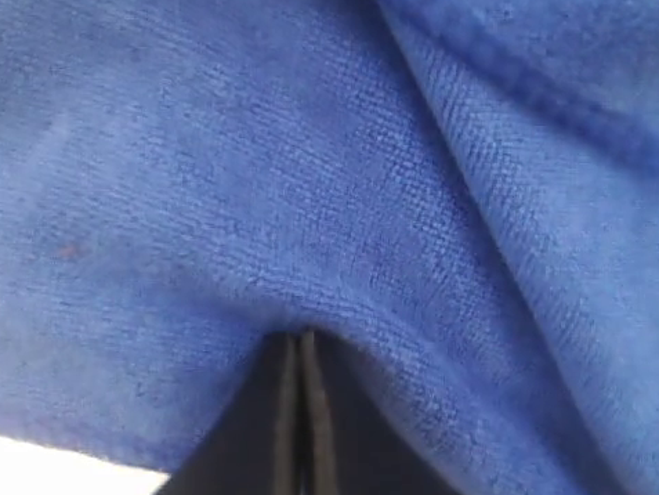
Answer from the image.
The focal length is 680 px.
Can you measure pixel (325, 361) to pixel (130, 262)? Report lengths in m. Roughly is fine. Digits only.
0.03

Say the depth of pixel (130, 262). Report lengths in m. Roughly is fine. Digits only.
0.10

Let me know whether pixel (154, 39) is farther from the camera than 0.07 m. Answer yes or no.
Yes.

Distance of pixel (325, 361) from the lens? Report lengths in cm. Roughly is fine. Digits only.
10

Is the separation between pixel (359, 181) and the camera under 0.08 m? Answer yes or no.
No.

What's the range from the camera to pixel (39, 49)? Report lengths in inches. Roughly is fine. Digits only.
4

